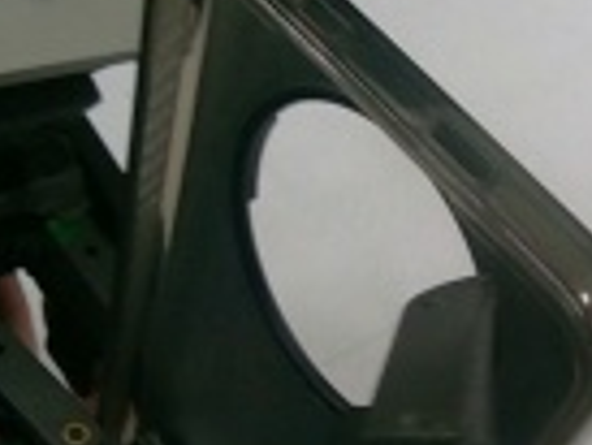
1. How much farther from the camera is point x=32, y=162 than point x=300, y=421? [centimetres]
5.9 cm
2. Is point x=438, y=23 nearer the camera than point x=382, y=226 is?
No
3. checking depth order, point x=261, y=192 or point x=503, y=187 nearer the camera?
Point x=503, y=187
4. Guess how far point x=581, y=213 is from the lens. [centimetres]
35.0 cm
